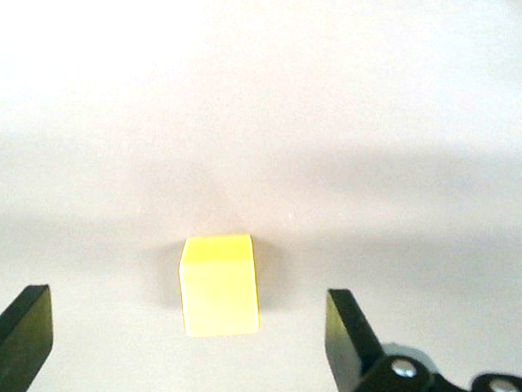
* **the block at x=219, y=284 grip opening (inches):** 1.9
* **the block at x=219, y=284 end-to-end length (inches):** 2.8
